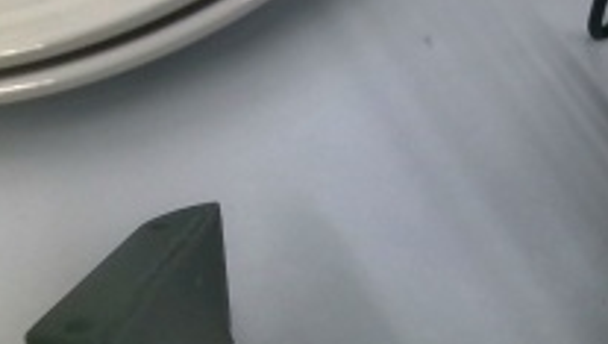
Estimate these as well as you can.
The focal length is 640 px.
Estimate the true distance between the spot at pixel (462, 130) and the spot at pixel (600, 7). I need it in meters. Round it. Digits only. 0.04
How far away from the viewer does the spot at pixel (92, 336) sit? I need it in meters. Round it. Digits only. 0.06
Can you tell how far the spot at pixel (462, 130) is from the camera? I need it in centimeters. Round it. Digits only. 12
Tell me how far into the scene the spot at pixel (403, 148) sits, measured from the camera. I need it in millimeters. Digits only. 125
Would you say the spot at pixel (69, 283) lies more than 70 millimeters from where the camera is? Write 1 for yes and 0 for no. 1
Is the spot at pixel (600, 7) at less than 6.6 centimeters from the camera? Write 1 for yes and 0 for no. 0
